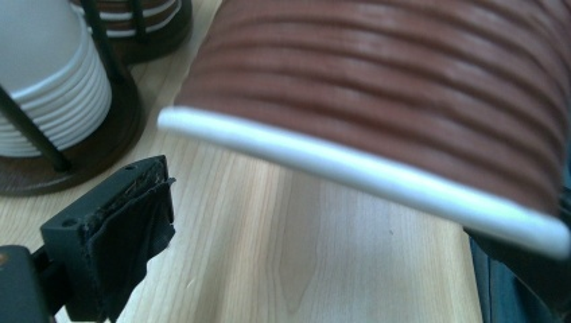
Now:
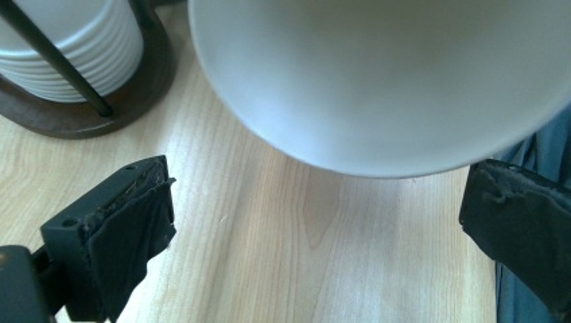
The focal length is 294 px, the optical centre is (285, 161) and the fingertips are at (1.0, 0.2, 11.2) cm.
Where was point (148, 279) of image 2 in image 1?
out of view
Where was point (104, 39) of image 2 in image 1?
[68, 90]
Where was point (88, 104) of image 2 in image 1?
[42, 158]
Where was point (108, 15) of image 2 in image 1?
[76, 67]
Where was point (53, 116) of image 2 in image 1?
[0, 172]
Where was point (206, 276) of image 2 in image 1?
out of view
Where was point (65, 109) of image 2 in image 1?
[15, 164]
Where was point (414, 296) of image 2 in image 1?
out of view
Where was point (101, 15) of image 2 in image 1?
[68, 66]
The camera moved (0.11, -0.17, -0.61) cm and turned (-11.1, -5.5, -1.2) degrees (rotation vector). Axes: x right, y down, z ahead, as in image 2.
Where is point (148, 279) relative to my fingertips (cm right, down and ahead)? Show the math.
In image 1: out of view, so can't triangulate
Estimated depth ≈ 16.0 cm
Right of the camera = (x - centre x) × depth / focal length = (148 - 285) × 16.0 / 294 = -7.5 cm
Down from the camera = (y - centre y) × depth / focal length = (279 - 161) × 16.0 / 294 = 6.4 cm
Offset = (right, down, depth) - fingertips = (-7.5, 6.4, 16.0) - (1.0, 0.2, 11.2) = (-8.5, 6.2, 4.8) cm
Would closing now pinch that exact spot? no
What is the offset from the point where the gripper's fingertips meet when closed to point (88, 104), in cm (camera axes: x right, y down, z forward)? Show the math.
In image 1: (42, 158)
Lens distortion: small
Corrected for the turn = (42, 158) rotated by (11.1, 5.5, 1.2) degrees = (82, 98)
Parallax in x = 82 - 88 = -6 px, too small to triangulate
Estimated depth ≈ 16.8 cm
Right of the camera = (x - centre x) × depth / focal length = (88 - 285) × 16.8 / 294 = -11.3 cm
Down from the camera = (y - centre y) × depth / focal length = (104 - 161) × 16.8 / 294 = -3.3 cm
Offset = (right, down, depth) - fingertips = (-11.3, -3.3, 16.8) - (1.0, 0.2, 11.2) = (-12.3, -3.5, 5.6) cm
Would closing now pinch that exact spot? no
